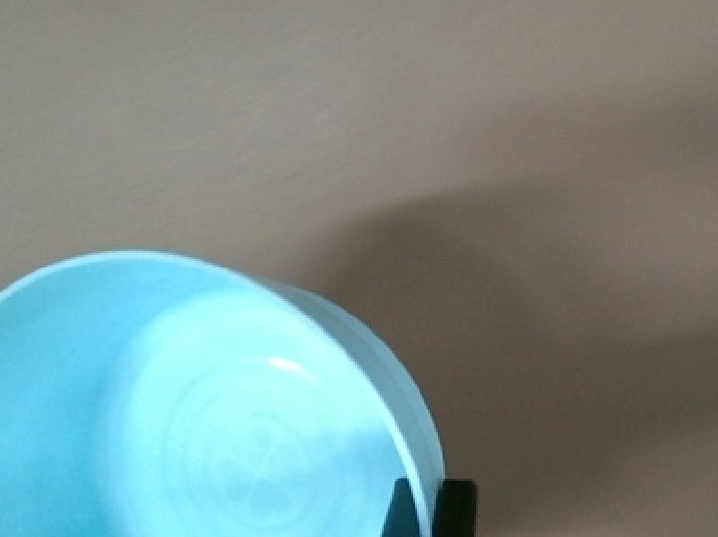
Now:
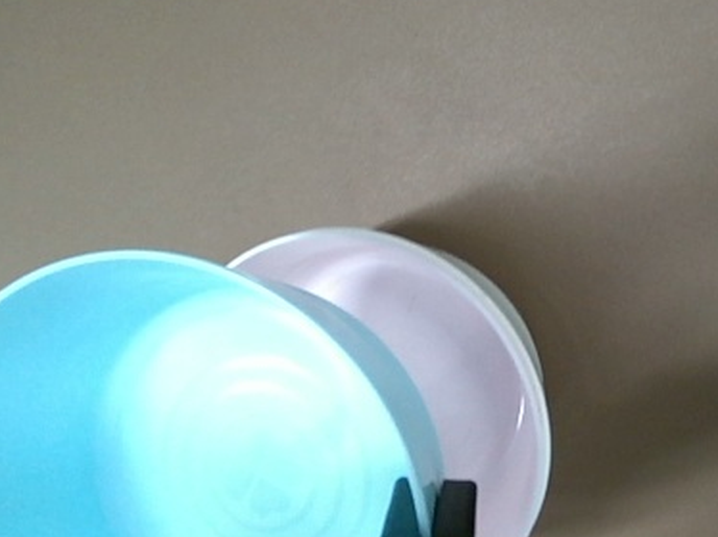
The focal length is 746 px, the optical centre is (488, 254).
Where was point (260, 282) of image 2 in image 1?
moved
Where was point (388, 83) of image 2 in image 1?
out of view
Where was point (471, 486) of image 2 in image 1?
on the gripper
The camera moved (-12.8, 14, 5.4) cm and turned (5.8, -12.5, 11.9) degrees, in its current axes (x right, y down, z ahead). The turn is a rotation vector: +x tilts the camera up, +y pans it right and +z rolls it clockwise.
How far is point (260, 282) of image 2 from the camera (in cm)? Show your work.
In image 1: it moved, so can't triangulate
Depth ≈ 14.6 cm
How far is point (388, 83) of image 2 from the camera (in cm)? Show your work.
In image 1: out of view, so can't triangulate
Depth ≈ 24.8 cm
